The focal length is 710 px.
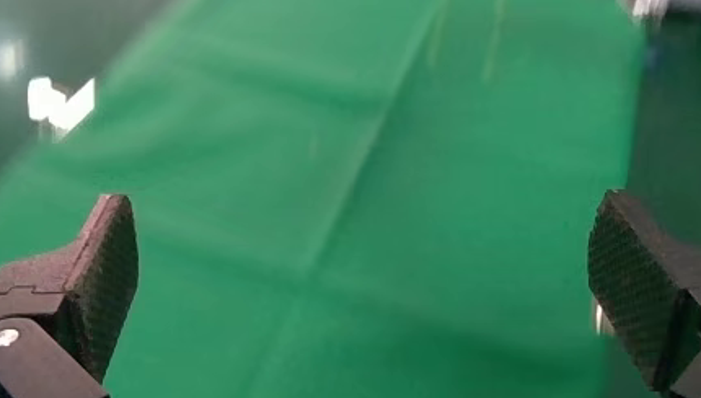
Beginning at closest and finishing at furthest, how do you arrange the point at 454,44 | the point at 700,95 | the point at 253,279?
1. the point at 253,279
2. the point at 454,44
3. the point at 700,95

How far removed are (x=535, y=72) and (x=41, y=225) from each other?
596 mm

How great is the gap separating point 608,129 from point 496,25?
0.220m

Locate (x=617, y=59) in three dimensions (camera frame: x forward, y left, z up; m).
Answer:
(0.918, -0.340, 0.179)

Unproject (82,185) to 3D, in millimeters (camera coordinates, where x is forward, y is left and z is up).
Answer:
(686, 264, 14)

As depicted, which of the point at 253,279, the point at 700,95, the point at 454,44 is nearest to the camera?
the point at 253,279

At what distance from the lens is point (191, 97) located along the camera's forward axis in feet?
2.586

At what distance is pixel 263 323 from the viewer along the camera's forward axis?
604 millimetres

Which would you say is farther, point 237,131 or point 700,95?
point 700,95

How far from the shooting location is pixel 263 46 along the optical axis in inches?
33.88

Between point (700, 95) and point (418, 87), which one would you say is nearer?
point (418, 87)

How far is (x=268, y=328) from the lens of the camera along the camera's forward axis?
60.1 centimetres

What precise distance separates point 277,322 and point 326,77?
1.112 feet

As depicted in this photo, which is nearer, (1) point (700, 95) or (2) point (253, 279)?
(2) point (253, 279)

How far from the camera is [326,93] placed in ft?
2.672

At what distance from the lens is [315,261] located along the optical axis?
654 mm

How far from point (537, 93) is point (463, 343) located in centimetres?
36.8

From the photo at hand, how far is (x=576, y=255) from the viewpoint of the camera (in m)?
0.691

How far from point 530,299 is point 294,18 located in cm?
47.1

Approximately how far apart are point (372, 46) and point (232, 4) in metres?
0.195

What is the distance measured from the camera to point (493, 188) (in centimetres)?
74.1

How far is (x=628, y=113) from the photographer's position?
2.785 ft

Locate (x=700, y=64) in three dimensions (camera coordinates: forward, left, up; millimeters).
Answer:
(2026, -982, 380)
